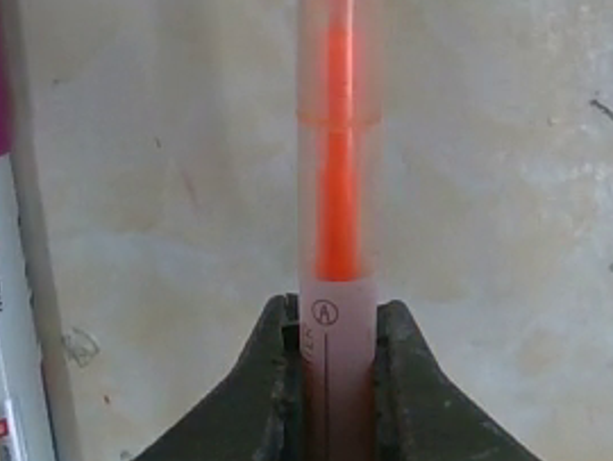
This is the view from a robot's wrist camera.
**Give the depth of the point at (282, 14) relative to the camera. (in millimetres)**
In camera coordinates, the point at (282, 14) has a depth of 147 millimetres.

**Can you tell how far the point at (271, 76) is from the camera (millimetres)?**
Along the camera's viewing axis, the point at (271, 76) is 150 millimetres out.

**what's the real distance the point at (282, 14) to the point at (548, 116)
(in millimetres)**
The point at (282, 14) and the point at (548, 116) are 51 millimetres apart.

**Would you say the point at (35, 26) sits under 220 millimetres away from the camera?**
yes

